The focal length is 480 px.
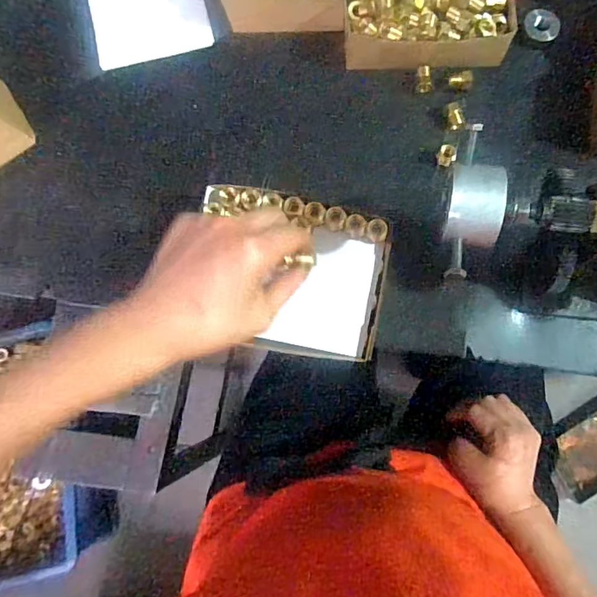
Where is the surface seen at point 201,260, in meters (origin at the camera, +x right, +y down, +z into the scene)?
(-0.051, -0.024, 0.285)

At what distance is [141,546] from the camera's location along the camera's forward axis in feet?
3.250

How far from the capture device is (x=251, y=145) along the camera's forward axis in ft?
1.699

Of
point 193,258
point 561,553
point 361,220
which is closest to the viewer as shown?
point 193,258

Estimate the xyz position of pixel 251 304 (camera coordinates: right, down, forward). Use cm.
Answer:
(-2.5, 0.1, 30.1)

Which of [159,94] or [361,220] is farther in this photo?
[159,94]

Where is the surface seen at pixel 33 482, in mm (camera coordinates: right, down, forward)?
(-451, 313, 992)

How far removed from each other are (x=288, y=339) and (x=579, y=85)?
1.189 ft

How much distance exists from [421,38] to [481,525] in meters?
0.444

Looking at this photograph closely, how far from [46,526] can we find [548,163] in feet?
3.375

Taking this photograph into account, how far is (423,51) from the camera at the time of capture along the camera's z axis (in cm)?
40.0

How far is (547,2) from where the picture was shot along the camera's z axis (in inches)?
16.38

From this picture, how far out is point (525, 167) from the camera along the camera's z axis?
1.416 ft

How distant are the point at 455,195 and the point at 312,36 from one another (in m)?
0.319

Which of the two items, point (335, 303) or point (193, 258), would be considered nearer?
point (193, 258)

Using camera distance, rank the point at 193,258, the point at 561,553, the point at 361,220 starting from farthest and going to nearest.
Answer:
the point at 561,553
the point at 361,220
the point at 193,258

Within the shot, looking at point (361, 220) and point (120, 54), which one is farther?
point (120, 54)

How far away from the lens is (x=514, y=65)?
44.1 centimetres

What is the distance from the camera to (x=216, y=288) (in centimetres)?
28.0

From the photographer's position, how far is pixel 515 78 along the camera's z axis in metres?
0.441

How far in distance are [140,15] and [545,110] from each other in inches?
16.26

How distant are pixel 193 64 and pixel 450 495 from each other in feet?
1.607

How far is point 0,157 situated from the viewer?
471mm
